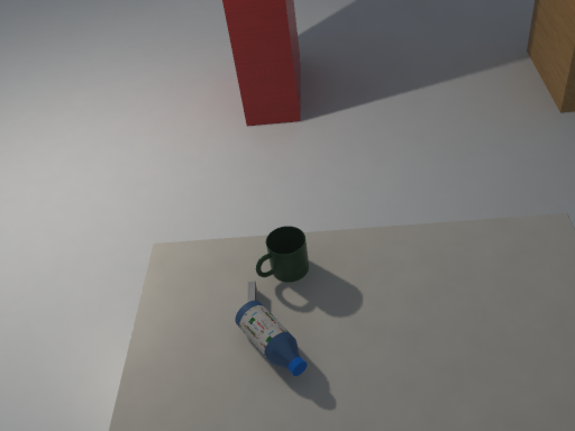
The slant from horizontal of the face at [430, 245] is 0°.
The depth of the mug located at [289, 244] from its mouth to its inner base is 7.5 centimetres.
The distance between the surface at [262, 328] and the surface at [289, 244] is 22.7 centimetres.
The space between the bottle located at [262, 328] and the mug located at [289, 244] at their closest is 6.8 centimetres.
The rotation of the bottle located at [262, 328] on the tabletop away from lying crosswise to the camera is 53°.
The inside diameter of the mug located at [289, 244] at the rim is 7.3 centimetres.
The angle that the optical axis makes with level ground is 43°.
